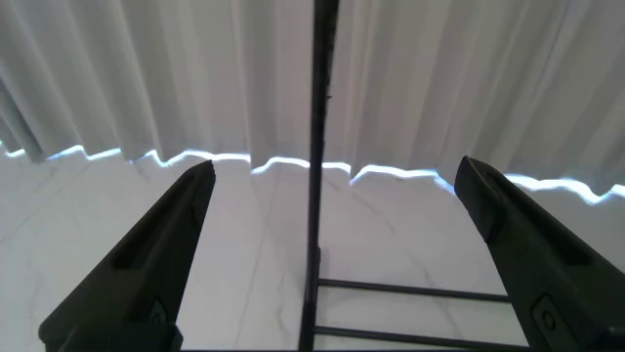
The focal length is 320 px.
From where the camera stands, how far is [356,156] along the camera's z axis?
1.23m

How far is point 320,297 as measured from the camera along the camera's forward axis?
0.87 metres

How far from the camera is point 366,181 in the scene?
1271mm

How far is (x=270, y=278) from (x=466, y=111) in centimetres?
87.7

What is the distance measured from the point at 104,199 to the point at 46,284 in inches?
13.07

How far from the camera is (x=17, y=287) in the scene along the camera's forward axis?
85.3 centimetres

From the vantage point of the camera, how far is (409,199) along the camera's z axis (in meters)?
1.21

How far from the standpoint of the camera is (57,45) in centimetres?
106.2

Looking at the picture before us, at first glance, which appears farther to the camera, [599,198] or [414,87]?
[599,198]

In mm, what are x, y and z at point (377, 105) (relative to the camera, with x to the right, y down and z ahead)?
(234, -257, 1146)

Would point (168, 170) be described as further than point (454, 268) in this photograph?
Yes

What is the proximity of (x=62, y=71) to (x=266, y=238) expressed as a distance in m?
0.94

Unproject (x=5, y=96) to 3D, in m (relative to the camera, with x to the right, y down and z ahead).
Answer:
(-1.129, -0.295, 1.146)

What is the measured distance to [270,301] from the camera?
2.808 feet

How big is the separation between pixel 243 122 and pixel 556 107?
113.4 centimetres

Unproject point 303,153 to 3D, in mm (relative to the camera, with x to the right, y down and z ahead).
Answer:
(-37, -95, 1286)

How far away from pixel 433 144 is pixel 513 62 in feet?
1.22

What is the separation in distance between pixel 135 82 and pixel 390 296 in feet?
3.69

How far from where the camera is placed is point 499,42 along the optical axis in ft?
3.24

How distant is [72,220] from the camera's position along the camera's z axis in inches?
40.87

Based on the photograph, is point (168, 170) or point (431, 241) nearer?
point (431, 241)
